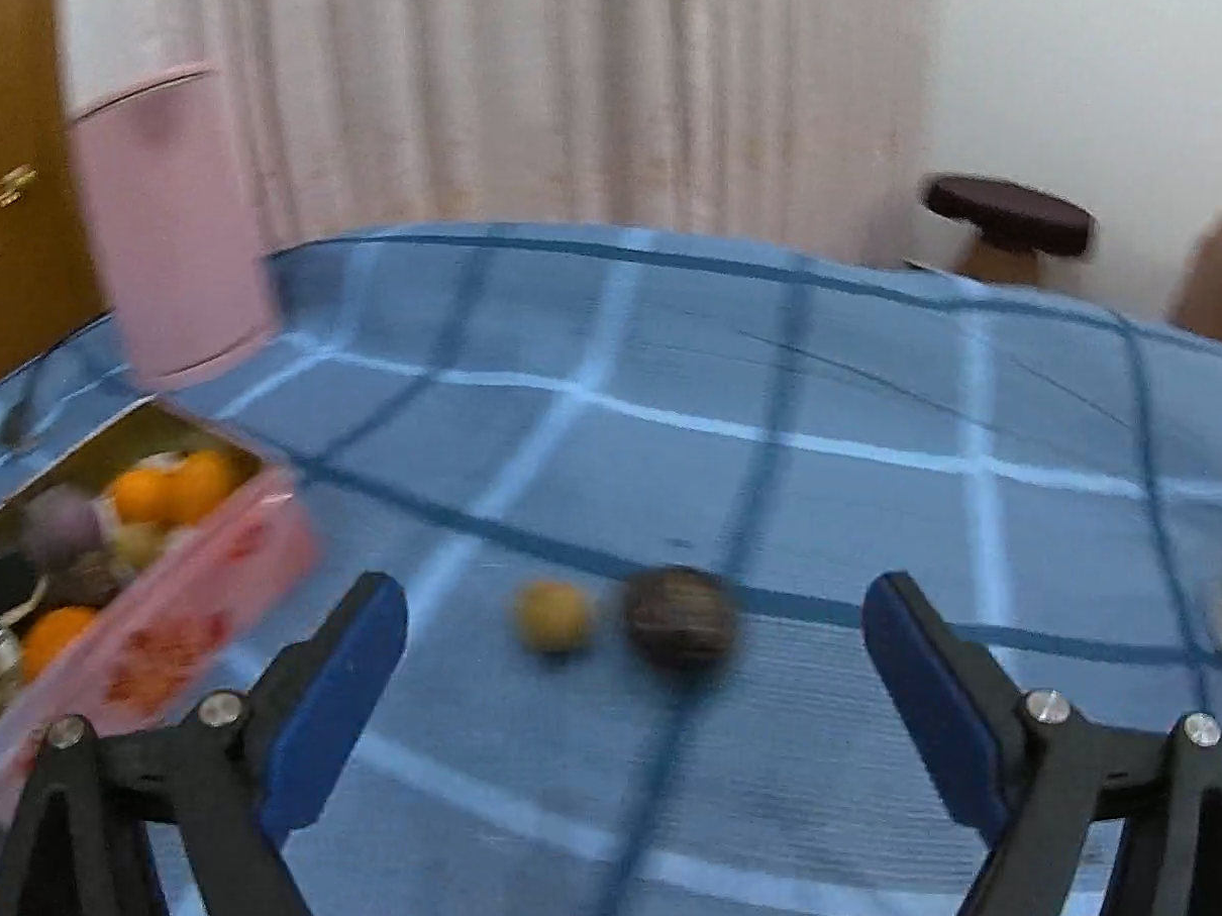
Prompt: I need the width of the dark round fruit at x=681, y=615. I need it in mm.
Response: Around 36mm across.

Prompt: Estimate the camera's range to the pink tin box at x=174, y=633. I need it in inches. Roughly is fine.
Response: I'd estimate 7in.

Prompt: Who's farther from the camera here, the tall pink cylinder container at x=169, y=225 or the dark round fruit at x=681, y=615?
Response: Farther: the tall pink cylinder container

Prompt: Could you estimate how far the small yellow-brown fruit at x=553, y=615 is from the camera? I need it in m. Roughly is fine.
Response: Looks like 0.19m.

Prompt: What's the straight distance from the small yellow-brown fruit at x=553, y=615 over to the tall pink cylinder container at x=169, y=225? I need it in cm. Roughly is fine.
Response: They're about 37cm apart.

